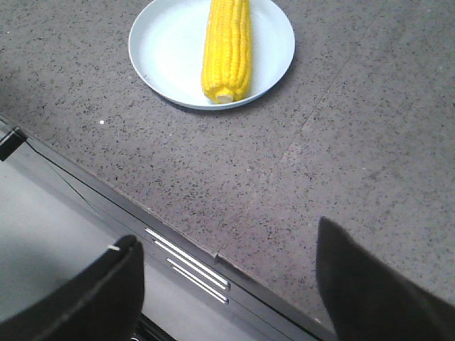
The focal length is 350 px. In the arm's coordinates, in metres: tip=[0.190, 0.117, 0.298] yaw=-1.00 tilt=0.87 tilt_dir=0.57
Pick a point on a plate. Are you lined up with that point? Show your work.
Plate: pixel (166, 40)
Spot straight below the gripper: (234, 319)
Offset right in the picture ≈ -0.072 m
Offset up in the picture ≈ 0.299 m
Picture right, in the arm's axes = (cos(yaw), sin(yaw)) = (cos(-1.00), sin(-1.00)) = (0.540, -0.841)
Picture up, in the arm's axes = (-sin(yaw), cos(yaw)) = (0.841, 0.540)
Move = offset right × picture right + offset up × picture up = -0.072 × (0.540, -0.841) + 0.299 × (0.841, 0.540) = (0.213, 0.222) m
New position = tip + move = (0.190, 0.117) + (0.213, 0.222) = (0.403, 0.339) m
Distance to move = √(0.213² + 0.222²) = 0.308 m
Lined up (within 0.02 m)? 0.308 ≥ 0.02, so no
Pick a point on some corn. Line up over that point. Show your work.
Corn: pixel (226, 67)
Spot straight below the gripper: (234, 319)
Offset right in the picture ≈ -0.002 m
Offset up in the picture ≈ 0.219 m
Picture right, in the arm's axes = (cos(yaw), sin(yaw)) = (cos(-1.00), sin(-1.00)) = (0.540, -0.841)
Picture up, in the arm's axes = (-sin(yaw), cos(yaw)) = (0.841, 0.540)
Move = offset right × picture right + offset up × picture up = -0.002 × (0.540, -0.841) + 0.219 × (0.841, 0.540) = (0.183, 0.120) m
New position = tip + move = (0.190, 0.117) + (0.183, 0.120) = (0.373, 0.237) m
Distance to move = √(0.183² + 0.120²) = 0.219 m
Lined up to begin with (within 0.02 m)? 0.219 ≥ 0.02, so no
